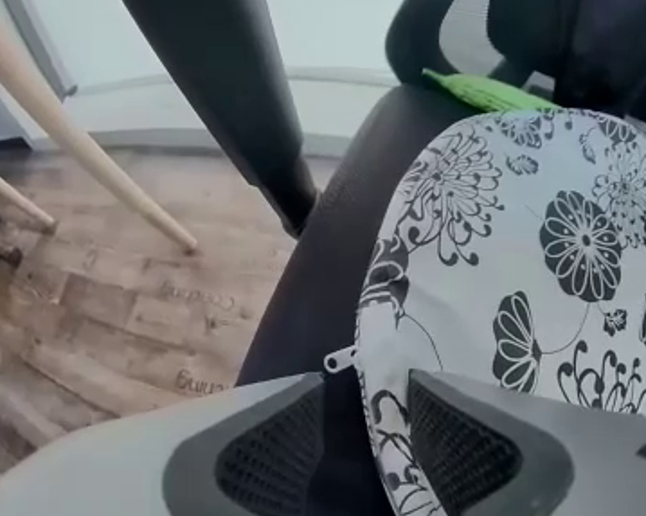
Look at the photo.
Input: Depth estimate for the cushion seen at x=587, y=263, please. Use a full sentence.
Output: Relative to the camera, the cushion seen at x=587, y=263 sits at a depth of 0.143 metres.
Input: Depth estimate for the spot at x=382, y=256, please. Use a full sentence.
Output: Relative to the camera, the spot at x=382, y=256 sits at a depth of 0.143 metres.
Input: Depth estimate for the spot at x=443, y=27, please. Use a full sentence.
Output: Relative to the camera, the spot at x=443, y=27 sits at a depth of 0.208 metres.
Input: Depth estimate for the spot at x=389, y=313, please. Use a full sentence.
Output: Relative to the camera, the spot at x=389, y=313 sits at a depth of 0.128 metres.
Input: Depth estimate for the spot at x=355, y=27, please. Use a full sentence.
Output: Relative to the camera, the spot at x=355, y=27 sits at a depth of 0.682 metres.
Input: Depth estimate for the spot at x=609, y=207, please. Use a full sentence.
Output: Relative to the camera, the spot at x=609, y=207 sits at a depth of 0.158 metres.
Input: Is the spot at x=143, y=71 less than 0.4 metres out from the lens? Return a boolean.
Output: false
